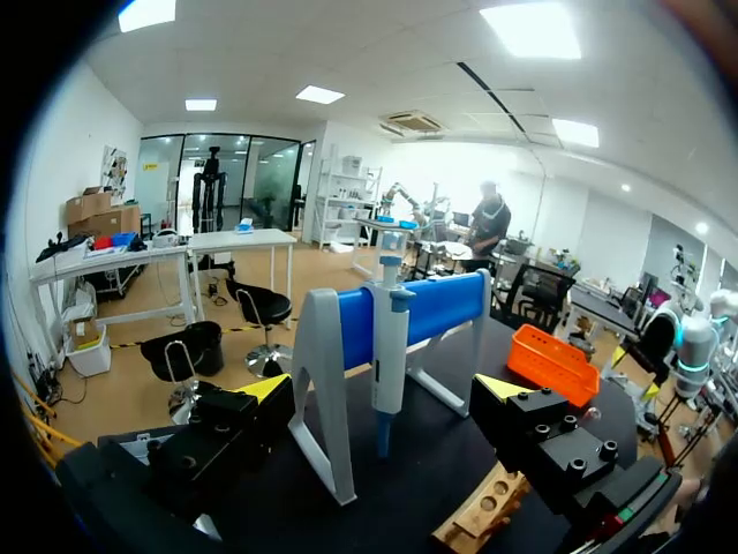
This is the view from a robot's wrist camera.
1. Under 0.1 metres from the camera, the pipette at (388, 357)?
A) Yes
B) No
B) No
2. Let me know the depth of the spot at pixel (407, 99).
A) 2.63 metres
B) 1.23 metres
A) 2.63 metres
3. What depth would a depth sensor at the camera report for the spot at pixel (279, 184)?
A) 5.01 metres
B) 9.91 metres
A) 5.01 metres
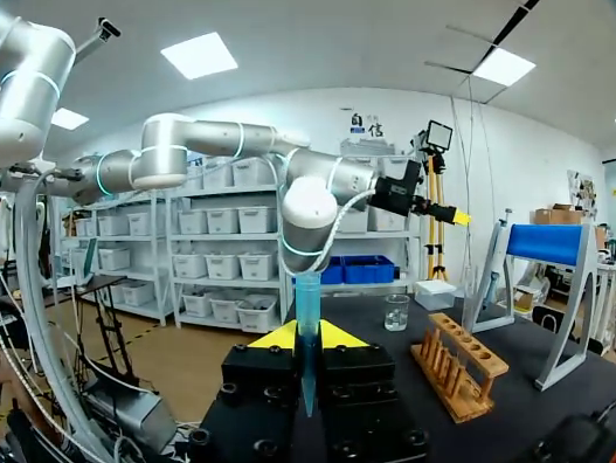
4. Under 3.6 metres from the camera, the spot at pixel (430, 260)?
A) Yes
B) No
A) Yes
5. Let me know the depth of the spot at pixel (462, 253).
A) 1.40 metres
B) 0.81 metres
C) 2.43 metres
C) 2.43 metres
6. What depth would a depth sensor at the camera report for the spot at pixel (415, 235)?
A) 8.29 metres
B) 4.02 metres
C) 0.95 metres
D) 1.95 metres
D) 1.95 metres
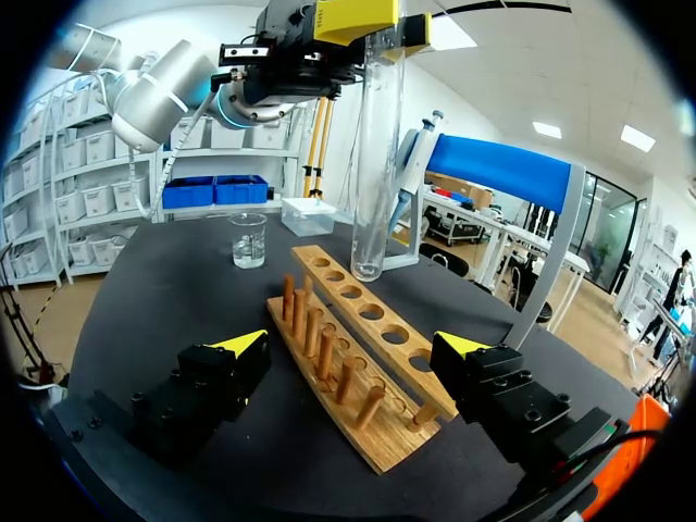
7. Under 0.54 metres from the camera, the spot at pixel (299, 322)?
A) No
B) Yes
B) Yes
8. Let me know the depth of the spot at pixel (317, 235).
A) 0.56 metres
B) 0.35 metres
A) 0.56 metres
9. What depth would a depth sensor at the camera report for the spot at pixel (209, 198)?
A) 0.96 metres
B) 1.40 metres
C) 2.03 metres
B) 1.40 metres
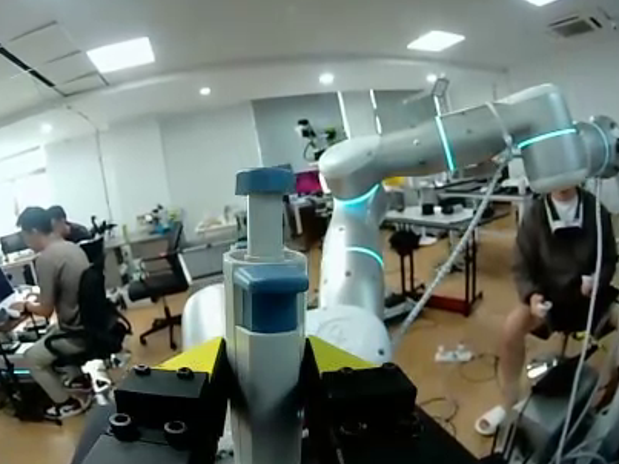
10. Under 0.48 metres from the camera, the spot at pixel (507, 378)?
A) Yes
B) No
B) No
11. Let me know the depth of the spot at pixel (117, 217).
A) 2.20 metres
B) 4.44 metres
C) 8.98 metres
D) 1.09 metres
B) 4.44 metres
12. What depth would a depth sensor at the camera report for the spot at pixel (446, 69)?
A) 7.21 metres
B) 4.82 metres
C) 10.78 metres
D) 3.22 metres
B) 4.82 metres
